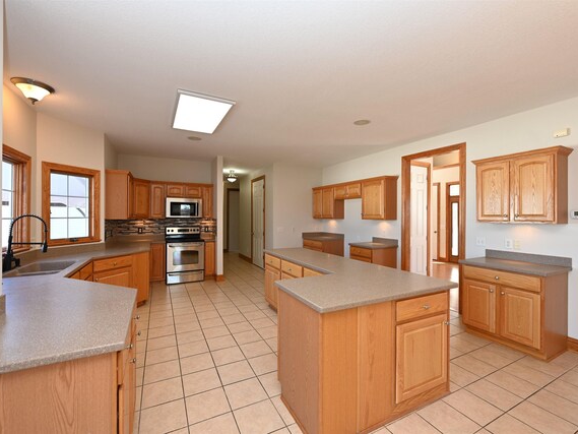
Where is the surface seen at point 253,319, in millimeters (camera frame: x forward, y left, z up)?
(3580, 475, -1366)

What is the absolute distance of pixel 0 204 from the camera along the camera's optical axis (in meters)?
1.44

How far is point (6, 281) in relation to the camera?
207 centimetres

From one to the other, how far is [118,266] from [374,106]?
387cm

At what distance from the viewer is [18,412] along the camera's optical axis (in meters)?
1.01

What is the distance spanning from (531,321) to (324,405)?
2419 mm

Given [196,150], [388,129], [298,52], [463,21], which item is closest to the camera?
[463,21]

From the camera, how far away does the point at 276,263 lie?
3607mm

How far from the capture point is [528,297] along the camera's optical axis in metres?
2.66

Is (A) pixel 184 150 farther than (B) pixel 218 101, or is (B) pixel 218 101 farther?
(A) pixel 184 150

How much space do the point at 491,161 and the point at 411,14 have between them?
234cm

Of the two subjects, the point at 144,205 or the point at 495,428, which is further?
the point at 144,205

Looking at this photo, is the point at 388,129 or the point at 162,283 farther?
the point at 162,283

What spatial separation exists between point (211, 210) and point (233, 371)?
14.0 feet

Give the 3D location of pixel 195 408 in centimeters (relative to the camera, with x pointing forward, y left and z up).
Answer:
(196, 68, -139)

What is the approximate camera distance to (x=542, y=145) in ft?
9.94

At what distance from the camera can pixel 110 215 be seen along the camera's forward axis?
435 cm

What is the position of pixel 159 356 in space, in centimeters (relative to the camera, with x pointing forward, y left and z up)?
(266, 128, -138)

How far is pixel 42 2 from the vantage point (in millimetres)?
1555

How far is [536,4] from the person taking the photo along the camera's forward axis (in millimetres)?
1569

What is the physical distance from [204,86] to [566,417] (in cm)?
386

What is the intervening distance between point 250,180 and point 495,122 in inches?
233

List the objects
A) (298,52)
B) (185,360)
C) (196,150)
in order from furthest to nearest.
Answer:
(196,150) → (185,360) → (298,52)
